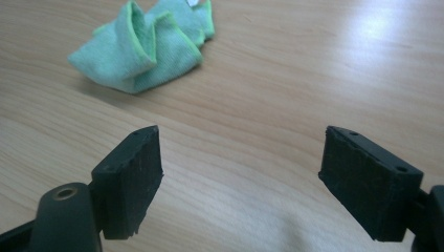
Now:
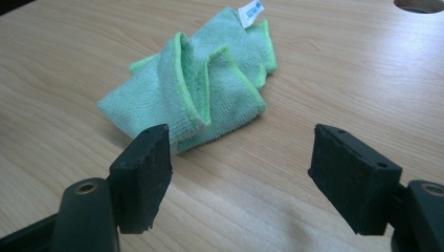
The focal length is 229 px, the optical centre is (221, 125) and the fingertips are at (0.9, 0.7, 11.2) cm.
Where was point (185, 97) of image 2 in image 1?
[135, 42]
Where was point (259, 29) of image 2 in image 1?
[203, 8]
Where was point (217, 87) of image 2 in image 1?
[163, 43]
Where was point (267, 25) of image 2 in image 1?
[210, 4]
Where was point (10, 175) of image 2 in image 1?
out of view
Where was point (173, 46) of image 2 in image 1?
[125, 10]
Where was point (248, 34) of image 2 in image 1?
[194, 10]
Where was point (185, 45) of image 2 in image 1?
[137, 12]
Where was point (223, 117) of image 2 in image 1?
[169, 64]
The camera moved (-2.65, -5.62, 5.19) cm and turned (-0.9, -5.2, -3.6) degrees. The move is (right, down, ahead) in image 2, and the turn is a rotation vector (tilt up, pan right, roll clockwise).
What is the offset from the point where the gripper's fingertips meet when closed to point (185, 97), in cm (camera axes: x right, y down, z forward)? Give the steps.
Match in image 1: (135, 42)
Lens distortion: small
Corrected for the turn = (135, 42) rotated by (0.9, 5.2, 3.6) degrees = (163, 36)
Shift in y = 36 - 97 = -61 px
Pixels from centre = 36 - 125 = -89 px
Depth = (focal length * move down - pixels from centre * move ahead) / shift = (229 * (-5.62) - (-89) * 5.19) / (-61) = (-1286.98 - (-461.91)) / (-61) = -825.07 / (-61) = 13.5 cm
Right of the camera = (x - centre x) * depth / focal length = (185 - 221) * 13.5 / 229 = -2.1 cm
Down from the camera = (y - centre y) * depth / focal length = (97 - 125) * 13.5 / 229 = -1.7 cm
Offset = (right, down, depth) - fingertips = (-2.1, -1.7, 13.5) - (0.9, 0.7, 11.2) = (-3.0, -2.4, 2.3) cm
Between the fingers? no
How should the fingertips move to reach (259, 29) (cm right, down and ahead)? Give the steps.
Match in image 1: (203, 8)
Lens distortion: small
Corrected for the turn = (203, 8) rotated by (0.9, 5.2, 3.6) degrees = (231, 3)
Shift in x = 231 - 259 = -28 px
Pixels from centre = 231 - 221 = 10 px
Depth = (focal length * move right - pixels from centre * move ahead) / shift = (229 * (-2.65) - 10 * 5.19) / (-28) = (-606.85 - 51.9) / (-28) = -658.75 / (-28) = 23.5 cm
Right of the camera = (x - centre x) * depth / focal length = (259 - 221) * 23.5 / 229 = 3.9 cm
Down from the camera = (y - centre y) * depth / focal length = (29 - 125) * 23.5 / 229 = -9.9 cm
Offset = (right, down, depth) - fingertips = (3.9, -9.9, 23.5) - (0.9, 0.7, 11.2) = (3.0, -10.6, 12.3) cm
Between the fingers? no
